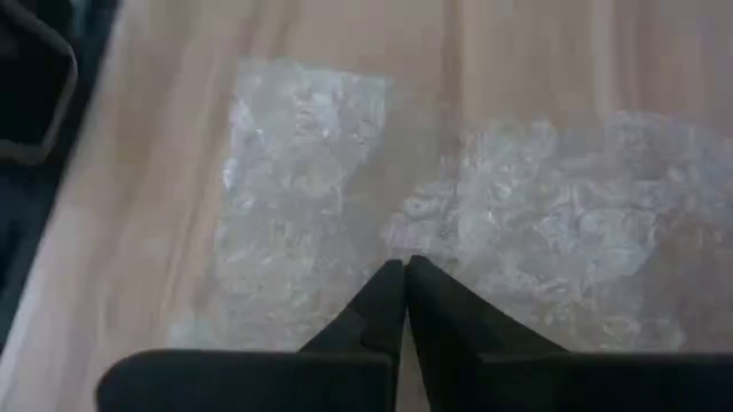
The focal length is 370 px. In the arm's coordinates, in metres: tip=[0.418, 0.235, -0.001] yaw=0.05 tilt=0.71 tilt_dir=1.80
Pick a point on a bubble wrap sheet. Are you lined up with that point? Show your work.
Bubble wrap sheet: pixel (345, 206)
Where the gripper would land if lowered vertically: (403, 273)
Offset right in the image: about -0.019 m
Offset up in the image: about 0.022 m
Image right, in the arm's axes = (cos(yaw), sin(yaw)) = (cos(0.05), sin(0.05)) = (0.999, 0.050)
Image up, in the arm's axes = (-sin(yaw), cos(yaw)) = (-0.050, 0.999)
Move = offset right * image right + offset up * image up = -0.019 * (0.999, 0.050) + 0.022 * (-0.050, 0.999) = (-0.020, 0.021) m
Target = tip + move = (0.418, 0.235) + (-0.020, 0.021) = (0.398, 0.256) m
Length of the move = sqrt((-0.020)^2 + 0.021^2) = 0.029 m
Lined up (within 0.02 m)? 0.029 >= 0.02, so no
